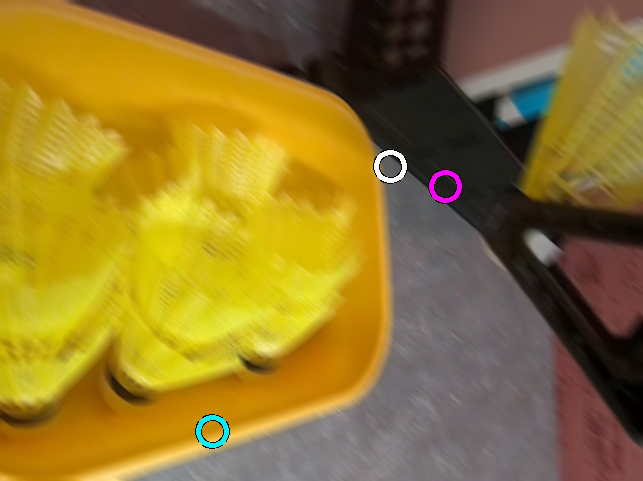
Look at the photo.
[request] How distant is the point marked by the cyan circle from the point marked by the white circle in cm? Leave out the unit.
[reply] 29.3
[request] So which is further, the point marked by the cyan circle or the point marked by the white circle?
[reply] point marked by the white circle
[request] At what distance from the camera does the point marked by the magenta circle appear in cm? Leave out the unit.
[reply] 48.7
